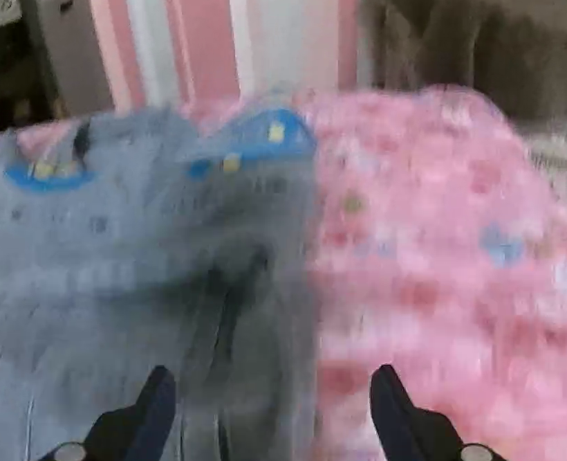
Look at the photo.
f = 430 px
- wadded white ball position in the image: no wadded white ball visible
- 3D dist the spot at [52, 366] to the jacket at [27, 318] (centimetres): 6.0
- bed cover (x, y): [462, 291]
